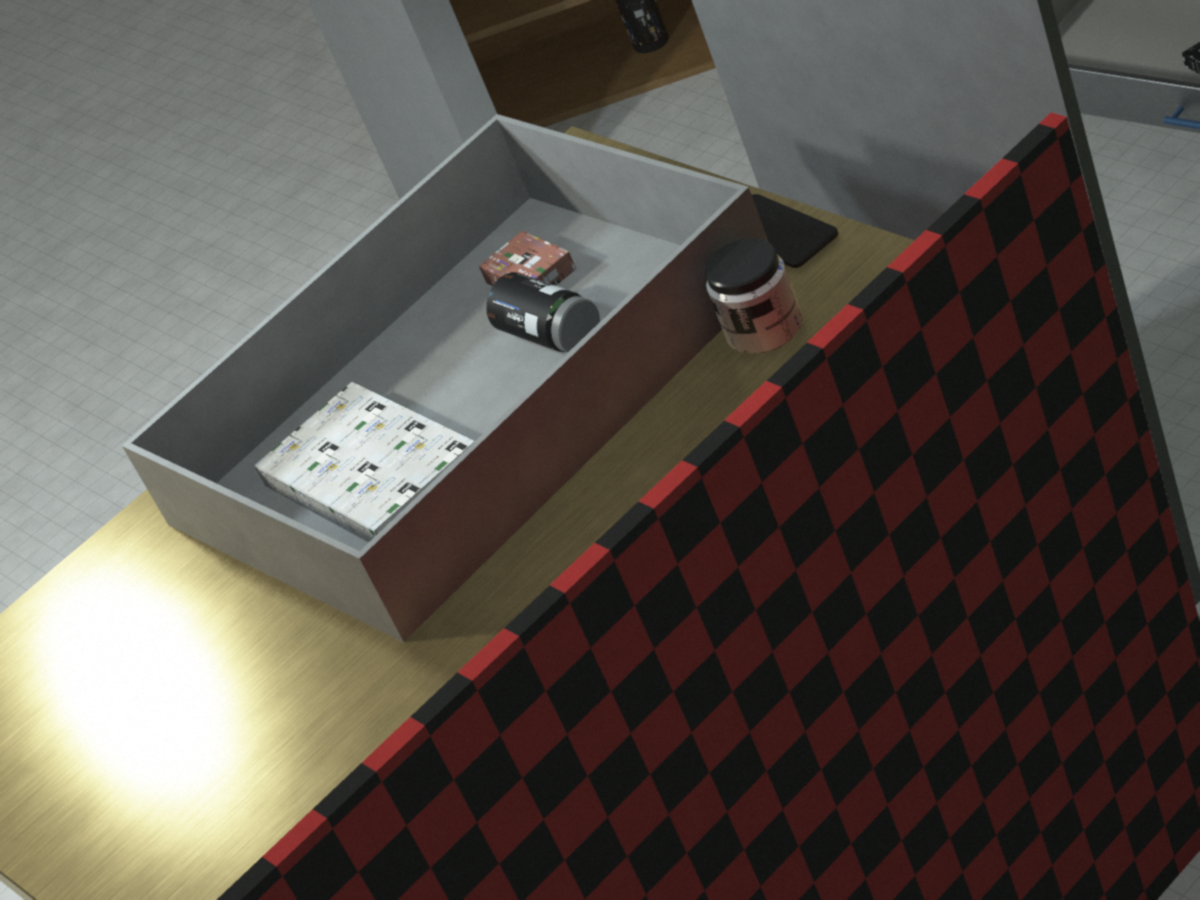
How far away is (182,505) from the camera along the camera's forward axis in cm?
292.4

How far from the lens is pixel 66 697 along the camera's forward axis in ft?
9.324

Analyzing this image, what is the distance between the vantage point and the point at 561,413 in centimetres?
280.3

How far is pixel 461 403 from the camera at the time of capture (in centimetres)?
298.9

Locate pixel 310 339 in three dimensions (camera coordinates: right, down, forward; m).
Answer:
(-0.322, -0.123, 3.062)

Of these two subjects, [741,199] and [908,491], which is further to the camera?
[741,199]

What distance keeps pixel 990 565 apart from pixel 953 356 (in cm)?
25.7

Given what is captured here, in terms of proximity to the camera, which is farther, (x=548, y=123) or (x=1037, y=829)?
(x=548, y=123)

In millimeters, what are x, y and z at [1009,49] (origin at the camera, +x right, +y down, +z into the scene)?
(450, -440, 3021)

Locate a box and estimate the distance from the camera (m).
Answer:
[529,260], 3.097 m

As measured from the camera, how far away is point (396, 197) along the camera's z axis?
4.824 metres

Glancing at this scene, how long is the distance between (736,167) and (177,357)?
1002 millimetres

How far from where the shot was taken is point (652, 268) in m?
3.058

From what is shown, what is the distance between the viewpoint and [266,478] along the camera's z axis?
2972 mm

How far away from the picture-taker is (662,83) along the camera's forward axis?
4.808 m

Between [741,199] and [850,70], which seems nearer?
[741,199]

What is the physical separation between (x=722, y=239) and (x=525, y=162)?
0.376 metres

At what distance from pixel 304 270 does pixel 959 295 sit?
2313mm
